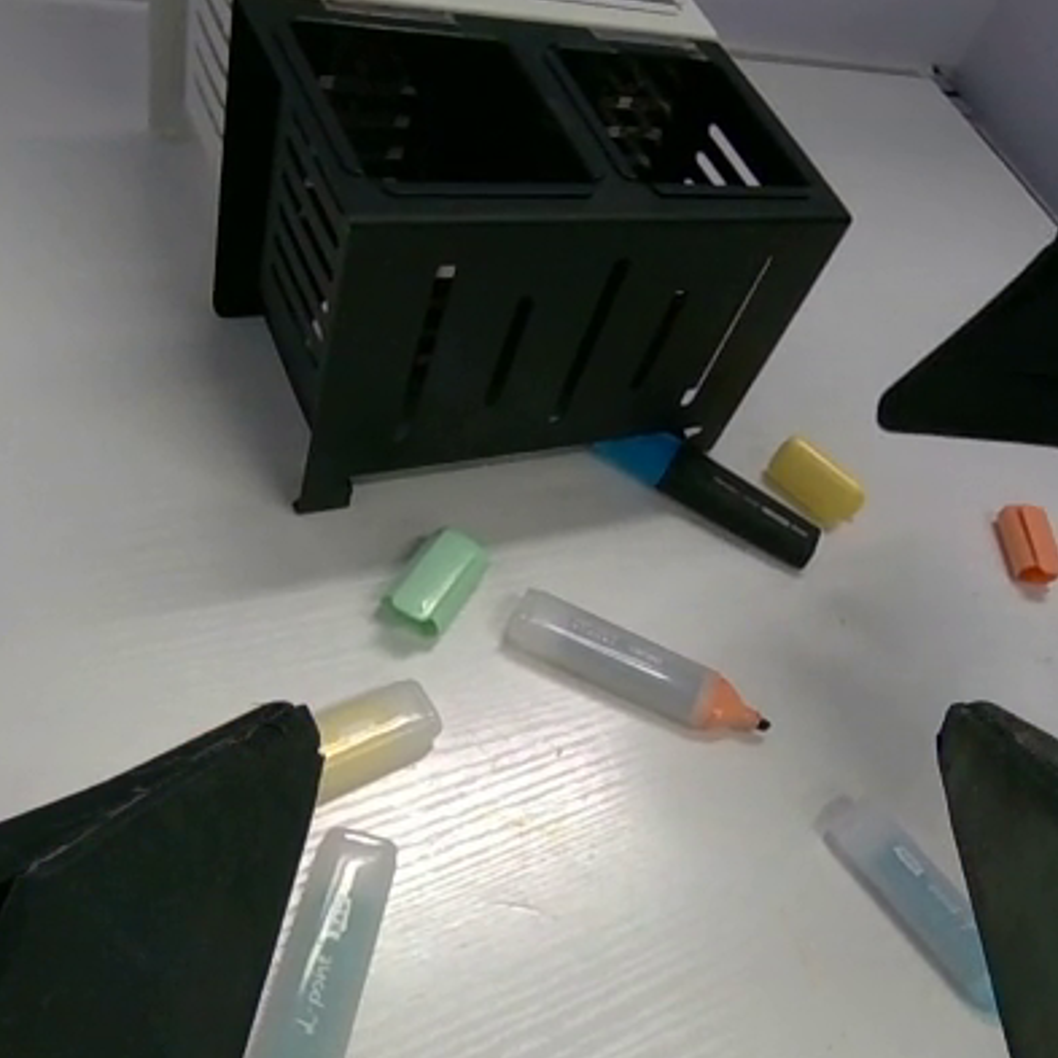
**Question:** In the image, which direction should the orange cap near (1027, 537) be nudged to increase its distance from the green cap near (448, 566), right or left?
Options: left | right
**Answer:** right

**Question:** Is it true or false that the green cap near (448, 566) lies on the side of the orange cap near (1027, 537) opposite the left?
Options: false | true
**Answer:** false

